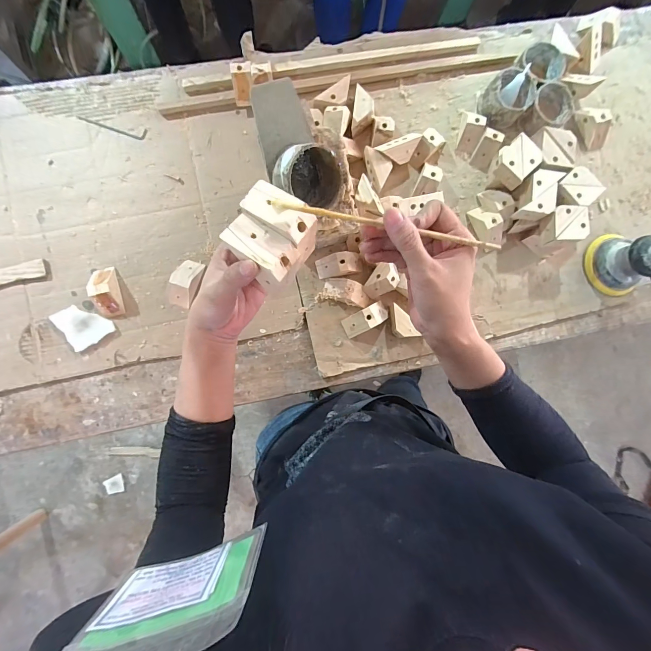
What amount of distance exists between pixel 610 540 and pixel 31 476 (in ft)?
5.995

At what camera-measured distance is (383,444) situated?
0.326 metres

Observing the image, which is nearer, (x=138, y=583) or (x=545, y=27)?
(x=138, y=583)

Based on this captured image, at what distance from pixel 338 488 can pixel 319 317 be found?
381 mm

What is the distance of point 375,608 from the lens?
0.597ft

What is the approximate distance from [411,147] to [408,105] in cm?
11.4

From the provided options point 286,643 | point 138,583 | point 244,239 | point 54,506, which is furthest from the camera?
point 54,506

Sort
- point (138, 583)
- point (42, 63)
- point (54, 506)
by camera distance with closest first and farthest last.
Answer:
point (138, 583)
point (54, 506)
point (42, 63)

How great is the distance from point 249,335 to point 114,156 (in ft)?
1.346

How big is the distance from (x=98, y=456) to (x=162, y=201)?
1.230 meters

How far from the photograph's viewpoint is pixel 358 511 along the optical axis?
22.4 cm

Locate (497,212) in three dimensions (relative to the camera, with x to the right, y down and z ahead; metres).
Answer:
(0.317, -0.209, 0.598)

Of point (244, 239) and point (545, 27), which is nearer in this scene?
point (244, 239)

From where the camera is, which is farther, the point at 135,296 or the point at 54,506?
the point at 54,506

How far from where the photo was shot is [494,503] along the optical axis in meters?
0.220

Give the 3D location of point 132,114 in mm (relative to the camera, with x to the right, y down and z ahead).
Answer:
(-359, -394, 604)

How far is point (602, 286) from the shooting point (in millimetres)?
619

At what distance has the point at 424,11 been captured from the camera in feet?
5.557

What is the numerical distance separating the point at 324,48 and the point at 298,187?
406 millimetres

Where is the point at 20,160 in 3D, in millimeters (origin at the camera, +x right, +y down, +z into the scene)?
(-550, -298, 585)

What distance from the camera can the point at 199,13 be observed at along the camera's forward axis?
1419mm

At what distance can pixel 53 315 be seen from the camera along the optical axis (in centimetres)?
56.0

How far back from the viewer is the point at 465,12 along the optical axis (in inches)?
56.99
